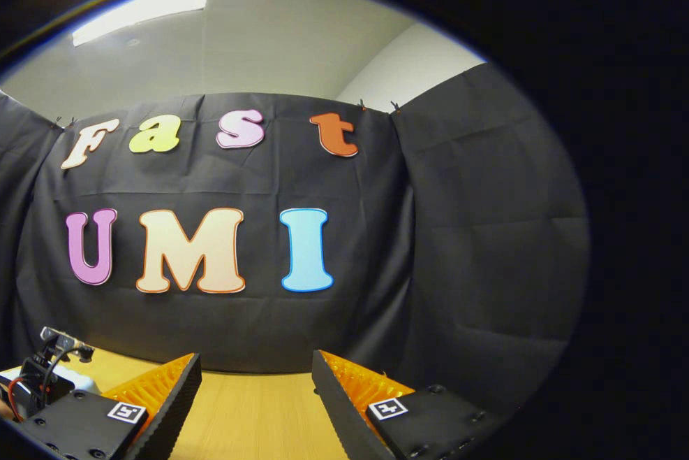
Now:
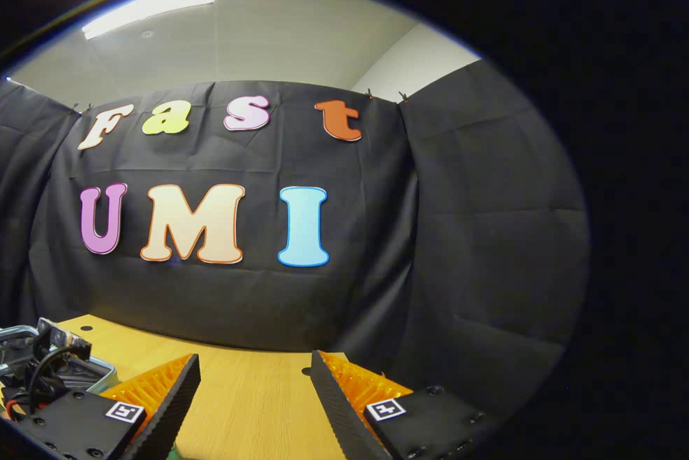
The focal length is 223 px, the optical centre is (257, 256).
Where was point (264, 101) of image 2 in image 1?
[258, 116]
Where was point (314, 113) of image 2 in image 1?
[309, 128]
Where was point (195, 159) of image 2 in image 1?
[188, 180]
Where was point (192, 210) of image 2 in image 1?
[188, 238]
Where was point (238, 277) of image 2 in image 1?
[241, 305]
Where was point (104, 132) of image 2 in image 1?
[88, 150]
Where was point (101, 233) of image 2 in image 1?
[92, 262]
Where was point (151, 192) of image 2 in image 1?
[143, 218]
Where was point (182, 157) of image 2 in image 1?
[174, 178]
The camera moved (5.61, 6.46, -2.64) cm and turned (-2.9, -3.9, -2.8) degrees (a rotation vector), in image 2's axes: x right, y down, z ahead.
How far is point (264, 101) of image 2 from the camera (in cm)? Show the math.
Match in image 1: (258, 116)
Lens distortion: too large to triangulate
Depth ≈ 76.9 cm
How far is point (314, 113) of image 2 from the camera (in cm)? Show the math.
Match in image 1: (309, 128)
Lens distortion: too large to triangulate
Depth ≈ 76.3 cm
